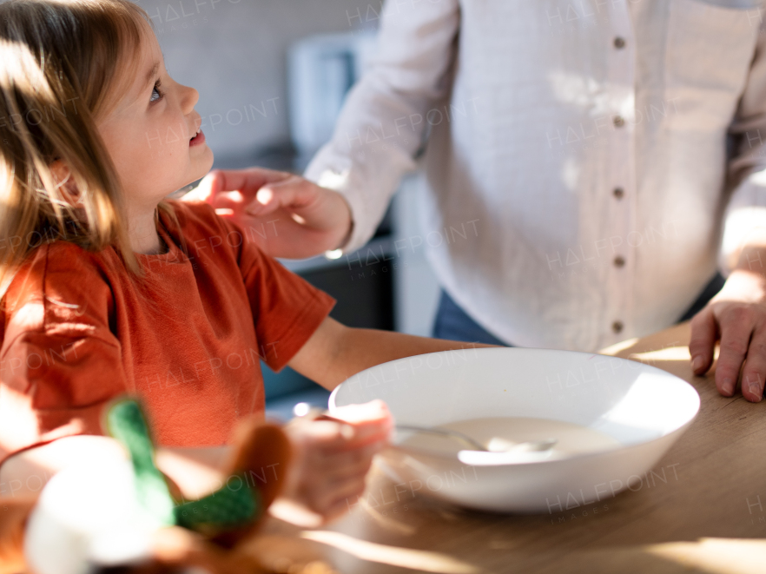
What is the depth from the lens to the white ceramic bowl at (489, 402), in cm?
67.5
